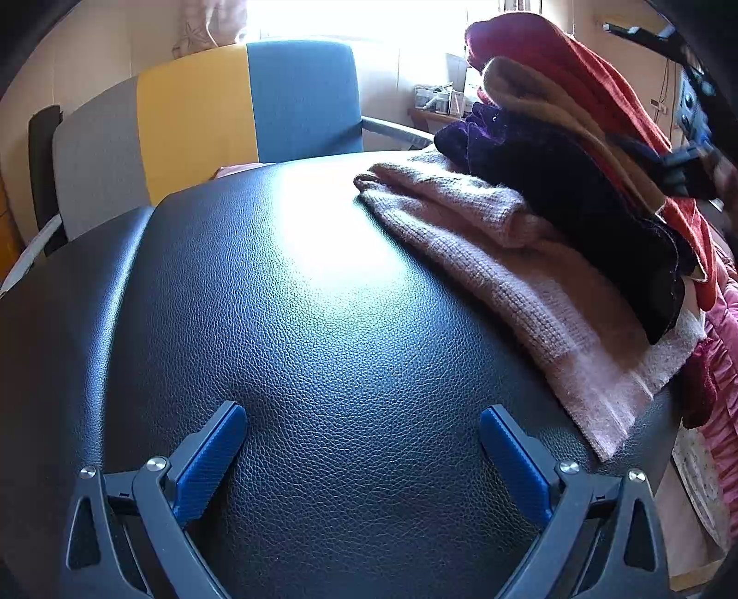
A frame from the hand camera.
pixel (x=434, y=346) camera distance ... 0.147 m
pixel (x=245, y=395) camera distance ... 0.128 m
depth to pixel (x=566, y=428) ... 0.109 m
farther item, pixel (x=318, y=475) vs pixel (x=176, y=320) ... pixel (x=176, y=320)
